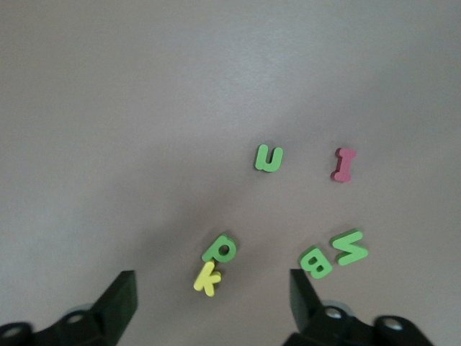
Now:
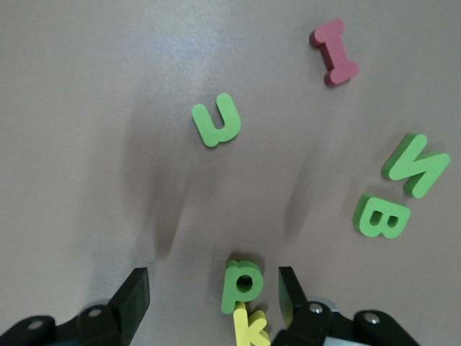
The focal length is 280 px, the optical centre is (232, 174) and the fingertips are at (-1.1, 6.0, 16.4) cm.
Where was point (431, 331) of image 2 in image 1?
out of view
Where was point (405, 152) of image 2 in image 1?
[347, 236]
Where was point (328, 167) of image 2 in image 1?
[305, 219]
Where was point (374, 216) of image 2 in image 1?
[312, 259]
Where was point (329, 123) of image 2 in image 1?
[320, 196]
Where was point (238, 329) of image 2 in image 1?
[202, 273]
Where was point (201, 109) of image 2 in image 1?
[265, 147]
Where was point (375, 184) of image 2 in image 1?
[323, 243]
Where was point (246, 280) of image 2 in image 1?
[224, 250]
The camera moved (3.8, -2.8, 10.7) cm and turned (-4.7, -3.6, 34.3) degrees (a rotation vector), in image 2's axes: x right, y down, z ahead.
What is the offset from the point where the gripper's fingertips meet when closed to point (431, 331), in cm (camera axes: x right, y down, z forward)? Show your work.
In image 1: out of view, so can't triangulate
Estimated depth ≈ 20.2 cm
Right of the camera ≈ 14.6 cm
Down from the camera ≈ 11.5 cm
From the fingertips = (right, down, depth) − fingertips = (14.6, 11.5, 20.2) − (-1.1, 6.0, 16.4) = (15.7, 5.5, 3.8) cm
Is that point where the fingertips would close? no
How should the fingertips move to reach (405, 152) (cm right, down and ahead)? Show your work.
In image 1: (347, 236)
Lens distortion: small
Without the rotation = (347, 236) rotated by (4.7, 3.6, -34.3) degrees = (375, 133)
Parallax in x = 375 − 405 = -30 px
Pixels from centre = 375 − 232 = 143 px
Depth = (focal length × move right − pixels from centre × move ahead) / parallax = (280 × 3.8 − 143 × 10.7) / (-30) = (1064 − 1530.1) / (-30) = -466.1 / (-30) = 15.5 cm
Right of the camera ≈ 9.8 cm
Down from the camera ≈ -1.2 cm
From the fingertips = (right, down, depth) − fingertips = (9.8, -1.2, 15.5) − (-1.1, 6.0, 16.4) = (10.9, -7.2, -0.9) cm
Is that point where the fingertips would close? no
